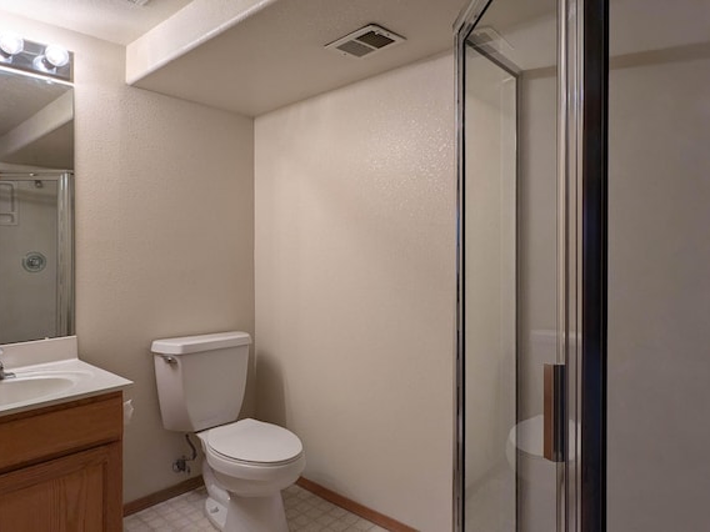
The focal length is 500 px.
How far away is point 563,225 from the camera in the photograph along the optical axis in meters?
1.02

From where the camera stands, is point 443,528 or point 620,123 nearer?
point 620,123

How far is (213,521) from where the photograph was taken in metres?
2.26

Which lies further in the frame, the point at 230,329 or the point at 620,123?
the point at 230,329

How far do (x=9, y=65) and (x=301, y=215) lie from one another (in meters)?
1.39

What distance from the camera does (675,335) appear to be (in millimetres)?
1477

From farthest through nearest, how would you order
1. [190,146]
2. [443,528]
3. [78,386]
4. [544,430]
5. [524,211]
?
[190,146]
[443,528]
[78,386]
[524,211]
[544,430]

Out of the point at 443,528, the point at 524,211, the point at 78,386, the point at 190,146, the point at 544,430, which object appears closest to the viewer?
the point at 544,430

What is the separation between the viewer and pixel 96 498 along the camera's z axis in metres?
1.73

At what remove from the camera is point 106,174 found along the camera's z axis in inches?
89.7

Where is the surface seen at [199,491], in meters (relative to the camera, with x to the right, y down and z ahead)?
(-0.81, 1.17, 2.59)

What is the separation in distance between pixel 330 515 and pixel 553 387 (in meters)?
1.70

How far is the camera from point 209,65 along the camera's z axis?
83.5 inches

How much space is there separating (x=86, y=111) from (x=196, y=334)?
3.83 ft

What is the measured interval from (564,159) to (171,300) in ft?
6.73

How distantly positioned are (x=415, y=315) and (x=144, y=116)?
5.23 feet

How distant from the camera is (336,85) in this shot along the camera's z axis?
241cm

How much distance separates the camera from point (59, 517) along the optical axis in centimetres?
164

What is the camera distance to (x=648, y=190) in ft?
4.95

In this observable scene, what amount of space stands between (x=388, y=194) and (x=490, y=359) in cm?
97

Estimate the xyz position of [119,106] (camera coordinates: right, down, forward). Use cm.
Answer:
(-109, -74, 232)

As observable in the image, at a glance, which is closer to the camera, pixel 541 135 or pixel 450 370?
pixel 541 135

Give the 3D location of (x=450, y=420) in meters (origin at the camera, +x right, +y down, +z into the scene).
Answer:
(0.39, 0.63, 2.06)
